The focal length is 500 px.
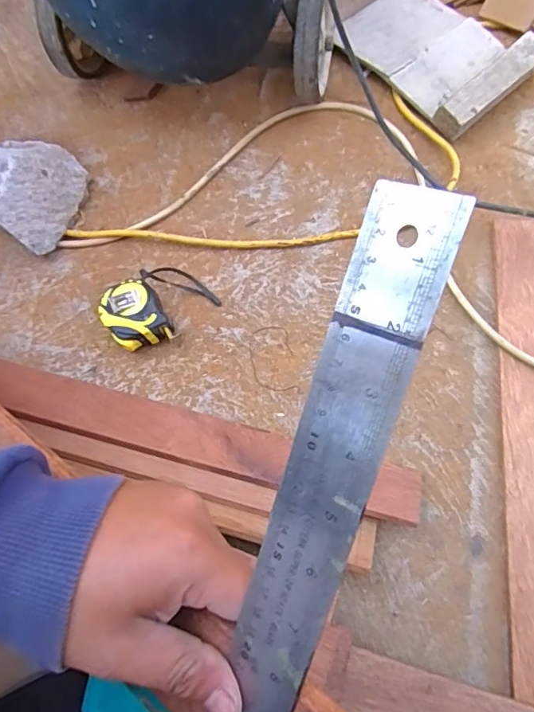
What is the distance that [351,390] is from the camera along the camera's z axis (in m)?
0.184

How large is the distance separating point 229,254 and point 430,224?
0.502m

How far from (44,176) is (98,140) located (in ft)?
0.393

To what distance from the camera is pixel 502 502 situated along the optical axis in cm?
51.2

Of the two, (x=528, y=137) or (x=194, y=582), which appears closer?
(x=194, y=582)

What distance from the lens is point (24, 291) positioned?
66.2 cm

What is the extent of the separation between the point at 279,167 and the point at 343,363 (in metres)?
0.569

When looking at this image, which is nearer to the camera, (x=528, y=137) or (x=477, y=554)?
(x=477, y=554)

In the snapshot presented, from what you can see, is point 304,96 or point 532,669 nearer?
point 532,669

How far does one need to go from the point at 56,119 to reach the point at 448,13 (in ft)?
1.993

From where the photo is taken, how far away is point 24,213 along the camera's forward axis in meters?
0.641

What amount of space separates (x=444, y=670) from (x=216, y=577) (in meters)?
0.371

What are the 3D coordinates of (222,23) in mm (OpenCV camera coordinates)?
(-47, -363, 549)

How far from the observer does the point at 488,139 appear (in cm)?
68.2

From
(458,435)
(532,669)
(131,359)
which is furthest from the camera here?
(131,359)

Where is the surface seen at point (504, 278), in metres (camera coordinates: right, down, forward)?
(0.288, -0.095, 0.595)

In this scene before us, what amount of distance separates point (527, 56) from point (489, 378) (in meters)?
0.463

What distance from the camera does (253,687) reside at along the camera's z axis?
21.7 cm

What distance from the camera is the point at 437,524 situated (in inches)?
20.19

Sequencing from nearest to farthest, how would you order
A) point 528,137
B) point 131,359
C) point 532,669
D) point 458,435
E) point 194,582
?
point 194,582, point 532,669, point 458,435, point 131,359, point 528,137

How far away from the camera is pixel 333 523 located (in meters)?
0.190

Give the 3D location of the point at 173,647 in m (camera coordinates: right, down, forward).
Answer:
(-0.039, 0.122, 0.216)

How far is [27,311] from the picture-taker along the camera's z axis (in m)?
0.652
